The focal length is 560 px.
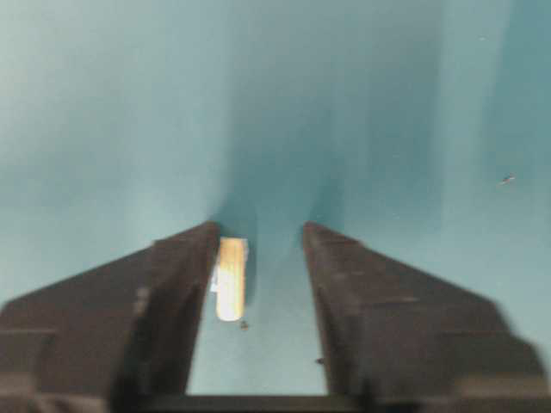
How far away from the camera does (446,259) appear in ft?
0.518

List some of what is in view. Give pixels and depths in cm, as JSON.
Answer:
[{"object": "rod", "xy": [231, 278], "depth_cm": 15.3}]

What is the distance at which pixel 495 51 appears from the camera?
148 millimetres

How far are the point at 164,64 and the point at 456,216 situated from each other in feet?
0.295

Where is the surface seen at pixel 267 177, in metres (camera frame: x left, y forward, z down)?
(0.001, 0.154, -0.010)

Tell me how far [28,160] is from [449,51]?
0.117 m

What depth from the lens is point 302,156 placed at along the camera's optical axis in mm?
153

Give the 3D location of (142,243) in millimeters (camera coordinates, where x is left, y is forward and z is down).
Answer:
(36, 157, 8)

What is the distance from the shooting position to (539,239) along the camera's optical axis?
0.514 feet

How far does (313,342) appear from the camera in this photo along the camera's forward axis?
0.532 ft

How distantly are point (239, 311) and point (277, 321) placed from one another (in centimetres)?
1.3

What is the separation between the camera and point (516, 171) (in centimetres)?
15.3

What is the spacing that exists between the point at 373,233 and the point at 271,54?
5.6 cm

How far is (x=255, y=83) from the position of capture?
0.150 meters

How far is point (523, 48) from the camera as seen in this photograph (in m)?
0.148
